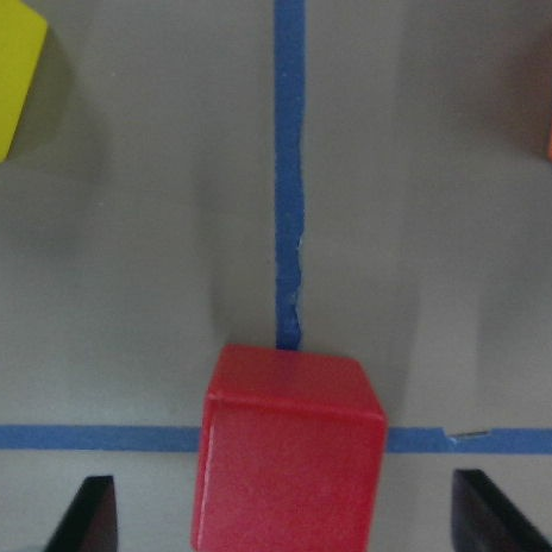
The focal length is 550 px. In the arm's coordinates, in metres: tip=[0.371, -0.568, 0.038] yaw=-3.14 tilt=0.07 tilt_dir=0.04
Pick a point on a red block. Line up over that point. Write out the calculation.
Red block: pixel (296, 422)
Where the gripper would land: (279, 484)
Gap right in the image ~ 0.004 m
Gap up in the image ~ 0.022 m
Image right, in the arm's axes = (cos(yaw), sin(yaw)) = (cos(-3.14), sin(-3.14)) = (-1.000, -0.002)
Image up, in the arm's axes = (-sin(yaw), cos(yaw)) = (0.002, -1.000)
Move = gap right * image right + gap up * image up = 0.004 * (-1.000, -0.002) + 0.022 * (0.002, -1.000) = (-0.004, -0.022) m
New position = tip + move = (0.371, -0.568) + (-0.004, -0.022) = (0.367, -0.590) m
Length of the move = sqrt((-0.004)**2 + (-0.022)**2) = 0.022 m
Already lined up (within 0.02 m)? 0.022 >= 0.02, so no
